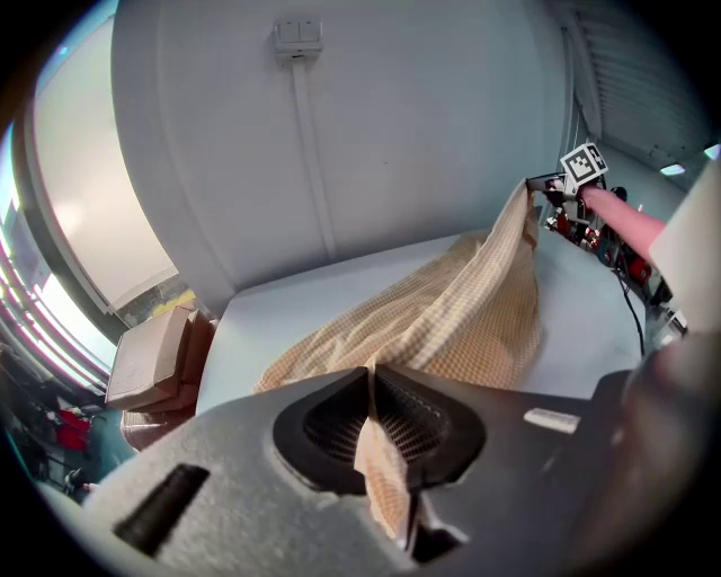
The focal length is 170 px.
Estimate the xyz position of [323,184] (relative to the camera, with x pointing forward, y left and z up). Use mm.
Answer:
(335, 89, 225)

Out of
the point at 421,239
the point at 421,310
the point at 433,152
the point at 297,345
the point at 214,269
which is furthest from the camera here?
the point at 421,239

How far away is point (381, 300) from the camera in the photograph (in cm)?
30.6

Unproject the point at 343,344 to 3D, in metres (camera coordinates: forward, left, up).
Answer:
(0.237, 0.031, -0.083)

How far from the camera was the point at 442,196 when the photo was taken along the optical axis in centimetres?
47.3

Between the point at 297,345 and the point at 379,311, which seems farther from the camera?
the point at 379,311

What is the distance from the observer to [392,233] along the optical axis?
1.595 ft

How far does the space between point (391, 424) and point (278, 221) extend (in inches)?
15.68

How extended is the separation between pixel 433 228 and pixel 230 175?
22.39 inches

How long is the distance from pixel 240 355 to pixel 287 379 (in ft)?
0.400

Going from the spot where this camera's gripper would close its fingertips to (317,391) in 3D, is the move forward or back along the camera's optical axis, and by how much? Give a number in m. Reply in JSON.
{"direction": "back", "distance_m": 0.033}

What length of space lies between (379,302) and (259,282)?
1.020 feet

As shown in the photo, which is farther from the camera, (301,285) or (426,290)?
(301,285)

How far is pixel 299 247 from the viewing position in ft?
1.295

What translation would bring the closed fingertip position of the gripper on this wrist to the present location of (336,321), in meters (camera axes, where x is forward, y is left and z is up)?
(0.161, 0.054, -0.004)

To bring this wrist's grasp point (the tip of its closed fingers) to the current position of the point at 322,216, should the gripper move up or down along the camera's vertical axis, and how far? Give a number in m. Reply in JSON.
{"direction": "up", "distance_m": 0.218}

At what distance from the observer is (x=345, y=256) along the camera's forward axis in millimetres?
468

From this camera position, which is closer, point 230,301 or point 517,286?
point 517,286

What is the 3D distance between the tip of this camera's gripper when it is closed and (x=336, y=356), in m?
0.130

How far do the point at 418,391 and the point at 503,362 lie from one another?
0.692 feet

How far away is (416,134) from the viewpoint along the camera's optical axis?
0.332m

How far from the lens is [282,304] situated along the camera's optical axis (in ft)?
1.089

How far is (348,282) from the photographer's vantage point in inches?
14.36

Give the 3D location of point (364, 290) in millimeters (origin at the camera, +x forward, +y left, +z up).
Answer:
(341, 0, -7)

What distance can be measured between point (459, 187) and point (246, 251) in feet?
2.133

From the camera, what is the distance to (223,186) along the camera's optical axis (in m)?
0.245

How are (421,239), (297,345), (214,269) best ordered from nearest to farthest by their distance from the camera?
(297,345) < (214,269) < (421,239)
